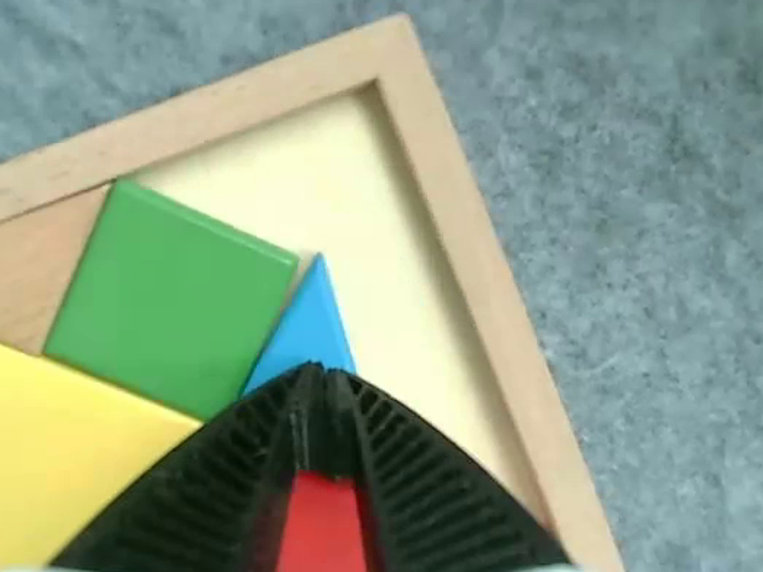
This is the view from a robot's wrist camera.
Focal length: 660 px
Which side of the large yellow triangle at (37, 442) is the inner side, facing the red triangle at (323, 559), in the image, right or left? right
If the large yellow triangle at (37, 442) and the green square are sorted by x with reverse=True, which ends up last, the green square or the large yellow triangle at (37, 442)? the large yellow triangle
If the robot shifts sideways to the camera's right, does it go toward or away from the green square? away from
